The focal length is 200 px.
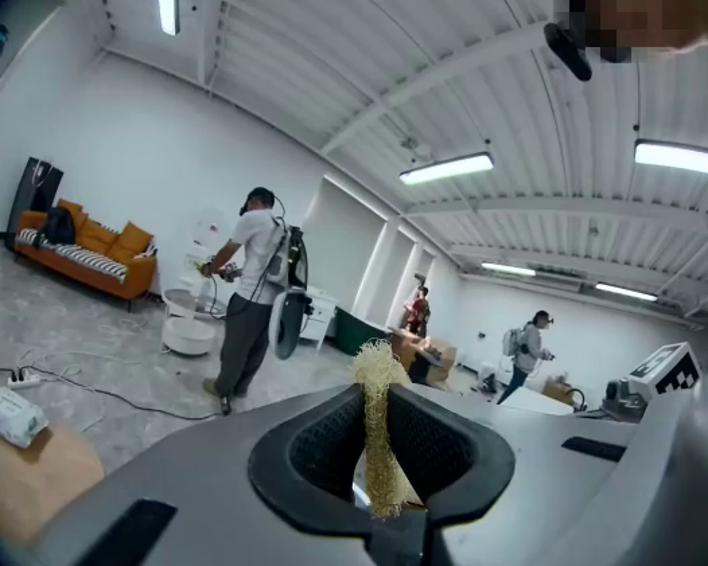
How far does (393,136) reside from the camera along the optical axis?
82.54 inches

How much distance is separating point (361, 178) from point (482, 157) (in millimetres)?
1947

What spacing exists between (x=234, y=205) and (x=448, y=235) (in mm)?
4111

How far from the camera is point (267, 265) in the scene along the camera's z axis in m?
1.143

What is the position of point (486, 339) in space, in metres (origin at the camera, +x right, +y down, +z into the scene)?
(3.403, 1.473, 4.546)

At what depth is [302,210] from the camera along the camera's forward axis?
2870mm

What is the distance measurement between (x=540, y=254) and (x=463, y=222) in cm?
163.7

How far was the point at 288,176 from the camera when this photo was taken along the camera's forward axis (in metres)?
2.660

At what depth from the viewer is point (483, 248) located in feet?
12.865

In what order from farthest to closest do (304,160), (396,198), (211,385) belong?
(396,198) → (304,160) → (211,385)

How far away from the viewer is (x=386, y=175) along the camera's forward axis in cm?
298.8

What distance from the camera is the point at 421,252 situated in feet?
14.821

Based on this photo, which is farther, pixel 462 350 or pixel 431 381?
pixel 462 350

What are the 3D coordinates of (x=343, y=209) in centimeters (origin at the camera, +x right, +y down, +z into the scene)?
(-17.7, -123.1, 329.4)

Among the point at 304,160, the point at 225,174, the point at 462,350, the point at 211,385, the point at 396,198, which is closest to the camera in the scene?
the point at 211,385

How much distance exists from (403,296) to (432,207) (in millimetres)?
2056

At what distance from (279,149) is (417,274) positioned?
3.642 metres

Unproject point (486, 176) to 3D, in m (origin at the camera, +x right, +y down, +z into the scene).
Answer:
(1.604, -1.328, 2.051)

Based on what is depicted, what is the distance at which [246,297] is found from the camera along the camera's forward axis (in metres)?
1.115

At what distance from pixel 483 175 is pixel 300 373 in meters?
3.131

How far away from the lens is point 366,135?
224.7cm

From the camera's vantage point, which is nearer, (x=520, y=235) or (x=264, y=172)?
(x=264, y=172)

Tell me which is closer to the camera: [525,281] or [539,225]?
[539,225]
